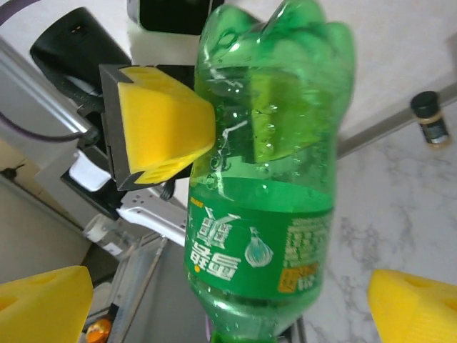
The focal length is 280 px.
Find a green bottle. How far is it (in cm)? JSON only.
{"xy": [265, 214], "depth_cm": 9.3}
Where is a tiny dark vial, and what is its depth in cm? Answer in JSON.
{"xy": [430, 118], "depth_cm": 45.8}
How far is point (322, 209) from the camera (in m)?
0.10
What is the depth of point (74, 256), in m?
2.95
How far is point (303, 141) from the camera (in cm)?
9.6
